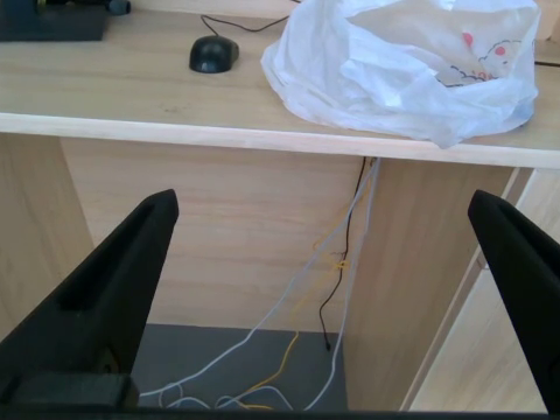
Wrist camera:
<question>Judge whether pixel (300, 216) lies more than 40 cm away from the camera. True or false?</question>
<answer>True</answer>
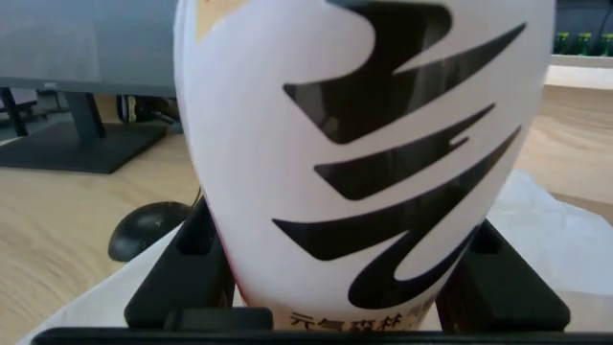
<question>Judge whether pixel (418, 82) lies more than 2 cm away from the camera. True or false?</question>
<answer>True</answer>
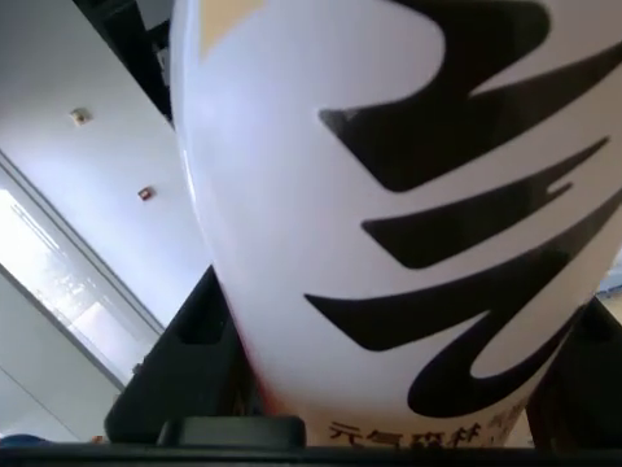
<question>Judge whether pixel (276, 370) lies more than 4 cm away from the camera. True or false?</question>
<answer>True</answer>
